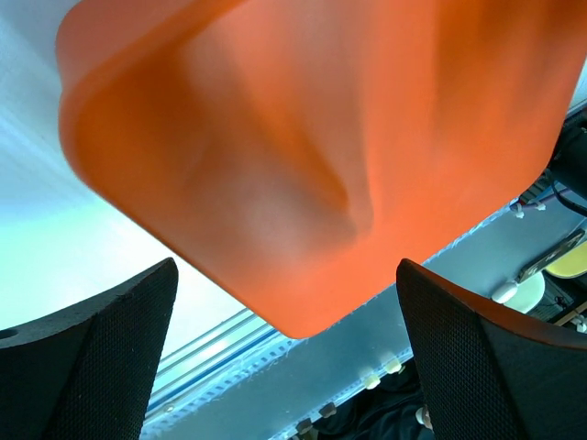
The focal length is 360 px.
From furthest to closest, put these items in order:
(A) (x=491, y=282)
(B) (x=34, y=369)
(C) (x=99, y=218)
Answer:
1. (A) (x=491, y=282)
2. (C) (x=99, y=218)
3. (B) (x=34, y=369)

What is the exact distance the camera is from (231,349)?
0.339 meters

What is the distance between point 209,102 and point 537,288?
135.5cm

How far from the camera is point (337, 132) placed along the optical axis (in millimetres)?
114

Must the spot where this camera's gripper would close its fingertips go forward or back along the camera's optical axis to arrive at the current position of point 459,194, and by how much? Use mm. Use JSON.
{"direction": "forward", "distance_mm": 33}

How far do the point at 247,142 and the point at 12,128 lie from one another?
0.094 m

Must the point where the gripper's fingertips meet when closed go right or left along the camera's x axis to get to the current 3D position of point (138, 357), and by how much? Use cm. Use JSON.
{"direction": "left", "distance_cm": 4.4}

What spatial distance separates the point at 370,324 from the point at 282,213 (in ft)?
1.308

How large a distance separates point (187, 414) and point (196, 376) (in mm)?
89

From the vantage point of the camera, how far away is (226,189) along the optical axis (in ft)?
0.356

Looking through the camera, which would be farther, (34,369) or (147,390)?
(147,390)

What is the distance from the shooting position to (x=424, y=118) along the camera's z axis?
13.0 centimetres

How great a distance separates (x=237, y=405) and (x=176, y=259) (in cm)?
31.4

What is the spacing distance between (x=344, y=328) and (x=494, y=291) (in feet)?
1.466

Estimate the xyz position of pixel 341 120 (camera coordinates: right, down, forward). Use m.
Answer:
(0.015, -0.032, 0.112)

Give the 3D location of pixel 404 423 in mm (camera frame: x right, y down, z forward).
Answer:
(318, 582, 1028)

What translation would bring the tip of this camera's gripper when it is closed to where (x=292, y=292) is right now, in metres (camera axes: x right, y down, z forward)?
(0.002, 0.015, 0.018)

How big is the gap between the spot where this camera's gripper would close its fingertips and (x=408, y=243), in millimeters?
76

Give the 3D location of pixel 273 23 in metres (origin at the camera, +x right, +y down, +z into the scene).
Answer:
(-0.005, -0.045, 0.082)

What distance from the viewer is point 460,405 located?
0.093 meters

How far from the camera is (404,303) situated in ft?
0.451

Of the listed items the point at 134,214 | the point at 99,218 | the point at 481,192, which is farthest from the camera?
the point at 481,192

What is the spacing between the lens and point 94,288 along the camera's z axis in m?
0.201

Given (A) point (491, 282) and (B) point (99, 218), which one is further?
(A) point (491, 282)

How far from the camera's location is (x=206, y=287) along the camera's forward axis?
253 mm

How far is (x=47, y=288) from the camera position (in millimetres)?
186
